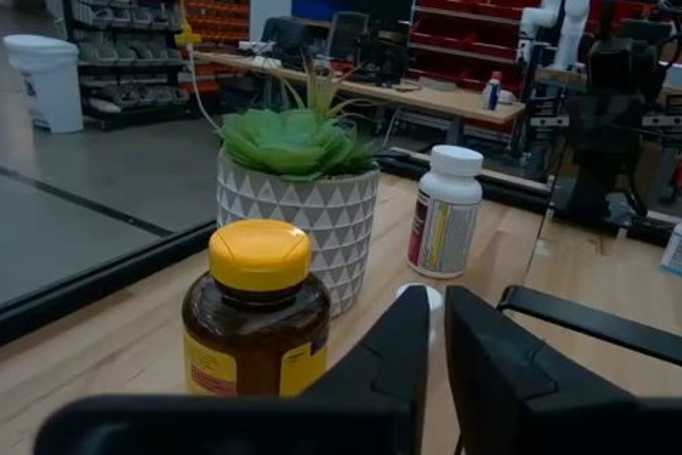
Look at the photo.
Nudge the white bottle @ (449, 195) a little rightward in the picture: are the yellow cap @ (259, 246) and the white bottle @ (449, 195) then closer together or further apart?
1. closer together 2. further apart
2
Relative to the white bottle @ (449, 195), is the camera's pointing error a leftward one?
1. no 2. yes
2
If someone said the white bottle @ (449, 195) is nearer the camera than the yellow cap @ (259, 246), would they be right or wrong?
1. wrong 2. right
1
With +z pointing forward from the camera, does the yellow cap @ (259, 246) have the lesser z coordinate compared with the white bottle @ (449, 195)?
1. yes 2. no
1
